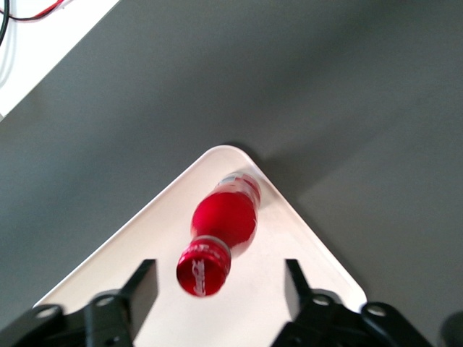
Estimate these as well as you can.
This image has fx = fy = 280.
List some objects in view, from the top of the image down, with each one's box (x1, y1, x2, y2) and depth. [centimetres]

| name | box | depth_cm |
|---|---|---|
| white tray | [0, 0, 119, 121] | 32.2 |
| white tray | [38, 145, 366, 347] | 33.5 |
| red plastic bottle | [177, 173, 260, 296] | 18.2 |

